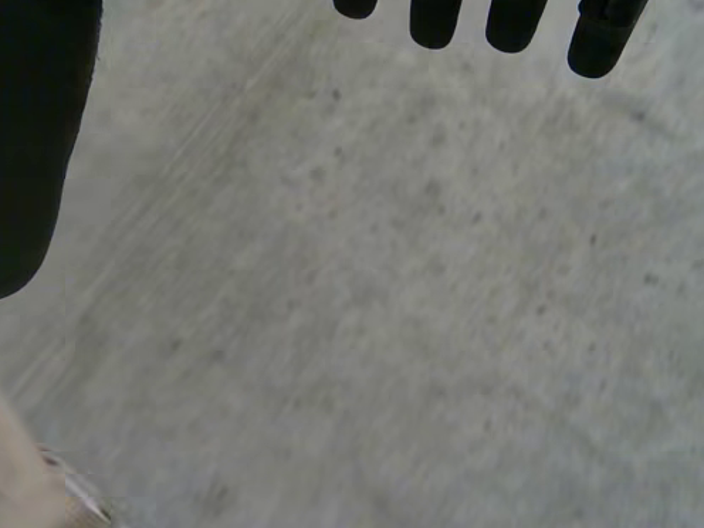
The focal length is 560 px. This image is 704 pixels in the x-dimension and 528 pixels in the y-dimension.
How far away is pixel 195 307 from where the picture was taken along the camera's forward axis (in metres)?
0.488

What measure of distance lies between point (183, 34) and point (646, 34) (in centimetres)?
41.4

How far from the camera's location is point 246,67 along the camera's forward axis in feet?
1.708

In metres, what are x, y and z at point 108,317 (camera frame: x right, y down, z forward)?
(-0.216, 0.047, 0.490)

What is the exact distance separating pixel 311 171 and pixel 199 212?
4.25 inches

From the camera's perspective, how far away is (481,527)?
449 mm

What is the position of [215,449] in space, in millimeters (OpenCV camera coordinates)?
(-115, 156, 472)

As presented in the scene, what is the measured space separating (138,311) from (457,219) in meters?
0.289

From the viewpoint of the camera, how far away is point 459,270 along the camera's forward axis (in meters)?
0.466

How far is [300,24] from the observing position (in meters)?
0.525

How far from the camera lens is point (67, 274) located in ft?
1.633

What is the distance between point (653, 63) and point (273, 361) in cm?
39.9

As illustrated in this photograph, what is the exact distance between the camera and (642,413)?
429 mm

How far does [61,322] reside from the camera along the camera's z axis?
0.491 m

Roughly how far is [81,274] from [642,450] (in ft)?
1.588

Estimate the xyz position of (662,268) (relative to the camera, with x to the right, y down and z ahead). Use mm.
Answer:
(240, 4, 439)

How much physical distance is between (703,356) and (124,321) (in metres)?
0.468

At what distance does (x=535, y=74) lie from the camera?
0.465 m
